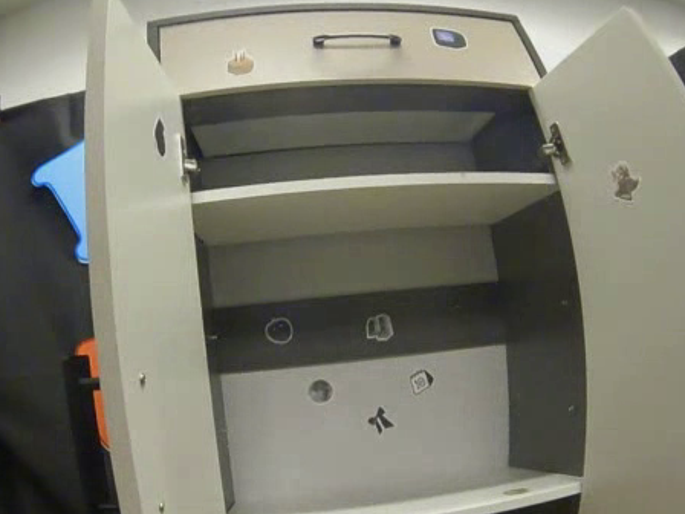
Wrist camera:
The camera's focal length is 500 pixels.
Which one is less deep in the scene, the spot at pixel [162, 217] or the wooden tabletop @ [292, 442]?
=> I don't see the wooden tabletop anywhere in the frame.
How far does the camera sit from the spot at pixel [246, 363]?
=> 74.0 cm
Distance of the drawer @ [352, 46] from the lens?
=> 59.0 cm
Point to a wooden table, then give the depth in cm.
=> I'd need a view that shows the wooden table, and this one doesn't.
